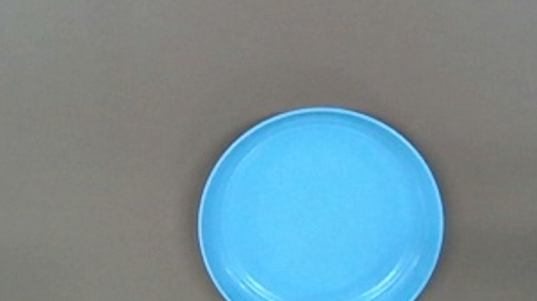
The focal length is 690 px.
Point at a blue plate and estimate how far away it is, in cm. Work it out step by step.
Position in the image: (320, 209)
Edges: (198, 225), (443, 225)
Size in pixels = 443 − 198 = 245 px
True size ≈ 20.0 cm
Depth = focal length × true size / size in pixels = 690 × 20.0 / 245 = 56.3 cm
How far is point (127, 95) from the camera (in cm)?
56.5
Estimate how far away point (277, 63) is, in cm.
55.9
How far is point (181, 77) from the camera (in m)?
0.562
